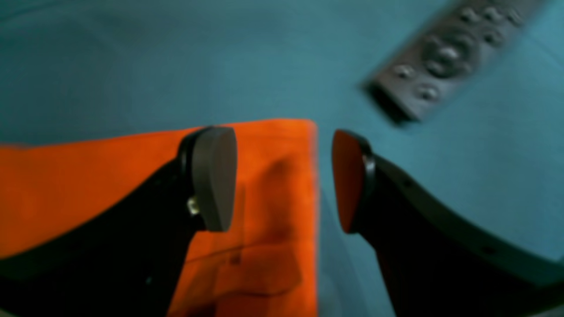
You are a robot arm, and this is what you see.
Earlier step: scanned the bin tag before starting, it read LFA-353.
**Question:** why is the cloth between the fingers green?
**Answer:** It isn't green, the cloth between the fingers is orange.

**Question:** Give an estimate of the distance between the remote located at (445, 57) and the surface at (299, 91). Roughly is fine. Write numbers in words.
**Answer:** Ninety millimetres.

**Question:** In this picture, how far from the camera is the surface at (402, 159)? Roughly is fine. Write numbers in words.
**Answer:** One hundred fifty-five millimetres.

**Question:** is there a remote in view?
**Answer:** Yes, there's one near the top right.

**Question:** Give me the depth of the surface at (360, 90). Roughly is fine. Write numbers in words.
**Answer:** One hundred sixty millimetres.

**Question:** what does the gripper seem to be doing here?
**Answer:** Grasping or folding an orange cloth

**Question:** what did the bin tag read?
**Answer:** LFA-353

**Question:** Length of the straight line joining the surface at (49, 21) and the surface at (245, 190)? Roughly is fine. Write numbers in words.
**Answer:** Two hundred six millimetres.

